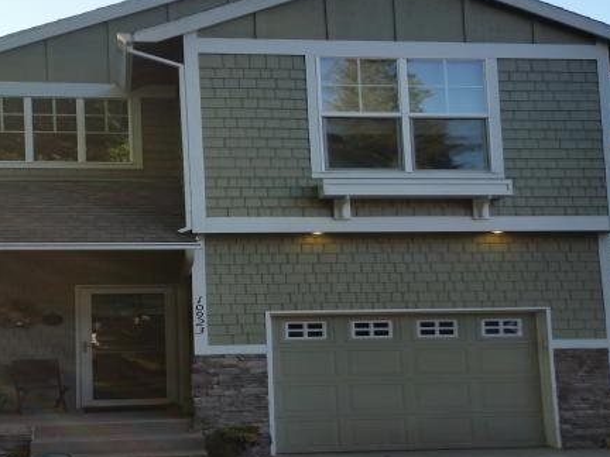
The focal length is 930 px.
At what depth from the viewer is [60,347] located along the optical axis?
12.9 meters

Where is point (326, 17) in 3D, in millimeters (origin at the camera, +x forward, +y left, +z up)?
(12031, -283, 2718)

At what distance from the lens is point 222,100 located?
11.7m

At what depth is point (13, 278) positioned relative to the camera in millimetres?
12834

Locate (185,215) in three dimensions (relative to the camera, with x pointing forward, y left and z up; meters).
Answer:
(11.75, 1.51, 0.17)

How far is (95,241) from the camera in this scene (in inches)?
432

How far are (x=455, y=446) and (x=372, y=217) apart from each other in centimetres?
314

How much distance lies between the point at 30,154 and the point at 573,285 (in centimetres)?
778

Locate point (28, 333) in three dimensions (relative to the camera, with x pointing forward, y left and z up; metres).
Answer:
(12.82, 3.83, -1.46)

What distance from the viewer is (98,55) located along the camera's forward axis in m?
13.9

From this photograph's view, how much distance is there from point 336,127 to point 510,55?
2.55 meters

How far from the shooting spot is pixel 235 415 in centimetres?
1124

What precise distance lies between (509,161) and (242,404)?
4.62 metres

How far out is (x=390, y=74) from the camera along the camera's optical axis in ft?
39.5

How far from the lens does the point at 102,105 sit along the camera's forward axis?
13.7m

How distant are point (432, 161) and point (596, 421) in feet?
13.1

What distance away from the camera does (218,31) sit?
1178cm

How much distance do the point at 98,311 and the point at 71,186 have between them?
179 cm

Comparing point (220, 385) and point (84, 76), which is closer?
point (220, 385)
